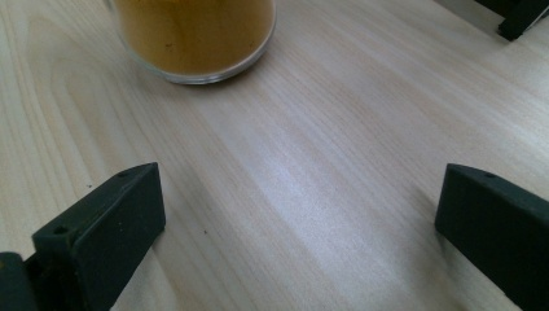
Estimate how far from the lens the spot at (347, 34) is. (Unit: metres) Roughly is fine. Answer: 0.14 metres
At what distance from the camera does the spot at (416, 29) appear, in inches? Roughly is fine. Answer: 5 inches
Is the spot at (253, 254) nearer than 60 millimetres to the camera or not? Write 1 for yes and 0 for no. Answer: 0
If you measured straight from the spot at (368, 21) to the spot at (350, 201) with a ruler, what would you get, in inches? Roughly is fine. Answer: 4 inches
